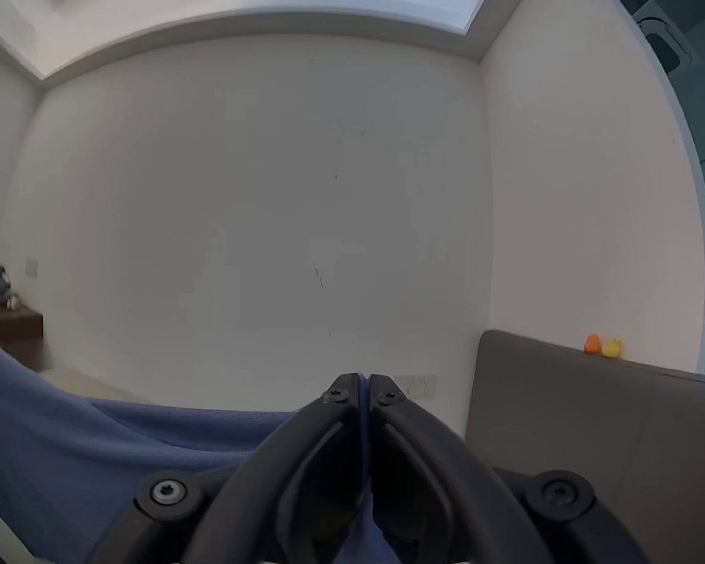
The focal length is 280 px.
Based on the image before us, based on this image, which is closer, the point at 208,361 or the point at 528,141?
the point at 528,141

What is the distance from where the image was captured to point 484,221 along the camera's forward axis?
1047 mm

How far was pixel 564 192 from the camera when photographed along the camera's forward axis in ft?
2.006

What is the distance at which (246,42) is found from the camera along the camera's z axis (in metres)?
1.014

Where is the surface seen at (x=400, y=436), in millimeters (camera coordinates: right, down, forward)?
(13, 45, 73)

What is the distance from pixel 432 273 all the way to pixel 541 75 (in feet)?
2.823

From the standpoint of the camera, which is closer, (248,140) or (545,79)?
(545,79)

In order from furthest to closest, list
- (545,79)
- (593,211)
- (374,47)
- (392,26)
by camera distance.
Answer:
(374,47), (392,26), (545,79), (593,211)

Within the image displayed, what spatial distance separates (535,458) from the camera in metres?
0.532

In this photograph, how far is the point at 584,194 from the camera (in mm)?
532

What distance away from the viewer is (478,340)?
1021 mm

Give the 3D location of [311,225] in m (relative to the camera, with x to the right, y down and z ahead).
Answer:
(-0.153, -0.209, 1.002)

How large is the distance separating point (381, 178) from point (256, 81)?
76.0 cm

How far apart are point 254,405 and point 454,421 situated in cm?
78.9

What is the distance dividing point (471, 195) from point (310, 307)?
791mm

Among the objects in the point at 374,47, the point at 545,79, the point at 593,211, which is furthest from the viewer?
the point at 374,47

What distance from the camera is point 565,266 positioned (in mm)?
618

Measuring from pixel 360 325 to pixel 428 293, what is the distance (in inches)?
11.06

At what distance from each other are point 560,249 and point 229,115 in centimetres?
135.1

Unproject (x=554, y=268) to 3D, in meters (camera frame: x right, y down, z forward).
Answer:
(0.582, -0.031, 0.661)

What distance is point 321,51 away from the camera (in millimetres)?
1041

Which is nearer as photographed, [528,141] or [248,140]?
[528,141]

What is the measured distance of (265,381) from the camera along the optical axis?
0.967 meters
